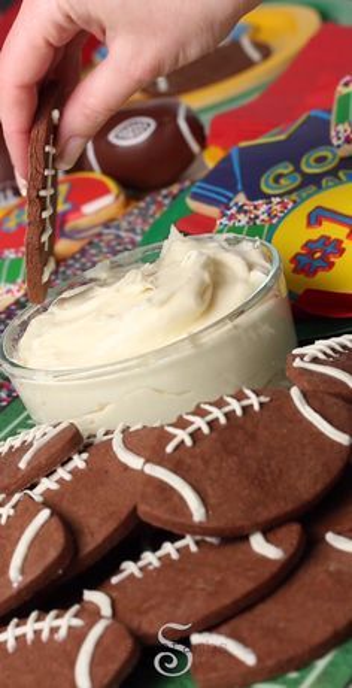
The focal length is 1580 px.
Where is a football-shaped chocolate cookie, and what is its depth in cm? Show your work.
Location: (42, 196)
Edge pixels: (36, 302), (48, 84)
Span in the image = sqrt((48 - 36)^2 + (302 - 84)^2) = 218 px
Actual span: about 9.0 cm
Distance = focal length * actual span / span in the image = 1580 * 9.0 / 218 = 65.2 cm
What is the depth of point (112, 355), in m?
0.603
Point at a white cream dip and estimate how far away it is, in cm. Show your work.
Location: (157, 333)
Edge pixels: (17, 384), (285, 288)
Span in the image = sqrt((285 - 17)^2 + (384 - 288)^2) = 285 px
Actual span: about 11.0 cm
Distance = focal length * actual span / span in the image = 1580 * 11.0 / 285 = 61.0 cm
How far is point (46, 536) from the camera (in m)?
0.529
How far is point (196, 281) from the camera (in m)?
0.611
